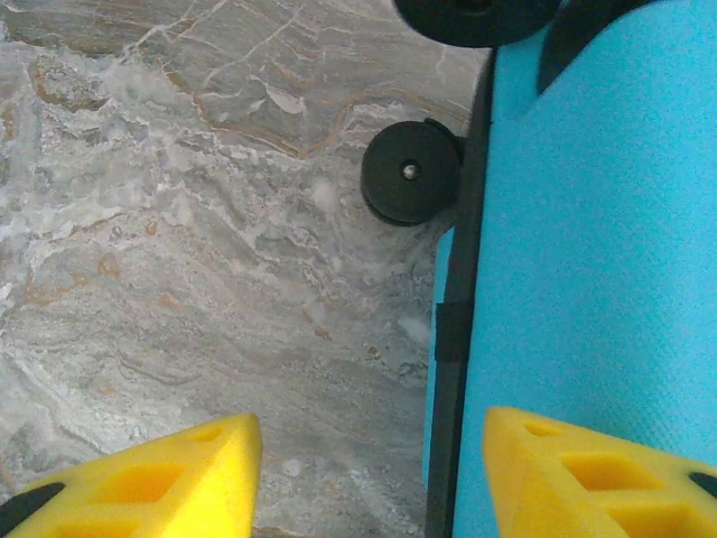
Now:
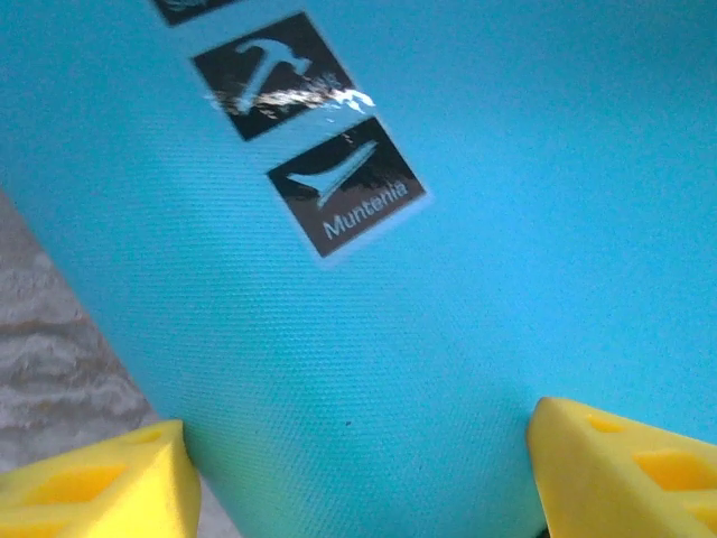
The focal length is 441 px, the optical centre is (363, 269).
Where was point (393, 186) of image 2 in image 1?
out of view
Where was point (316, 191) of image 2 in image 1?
out of view
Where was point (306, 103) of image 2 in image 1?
out of view
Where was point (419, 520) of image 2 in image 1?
out of view
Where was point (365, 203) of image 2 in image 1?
out of view
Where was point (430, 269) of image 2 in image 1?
out of view
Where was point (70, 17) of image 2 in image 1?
out of view
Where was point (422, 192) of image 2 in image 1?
out of view
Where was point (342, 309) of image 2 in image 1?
out of view
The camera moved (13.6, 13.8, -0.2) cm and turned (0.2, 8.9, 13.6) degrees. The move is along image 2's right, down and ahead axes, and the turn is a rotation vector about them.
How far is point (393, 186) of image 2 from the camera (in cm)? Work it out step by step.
Same point in image 1: out of view, so can't triangulate
Estimated depth ≈ 10.0 cm
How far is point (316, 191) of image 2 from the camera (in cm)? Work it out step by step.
Same point in image 1: out of view, so can't triangulate
Estimated depth ≈ 9.3 cm
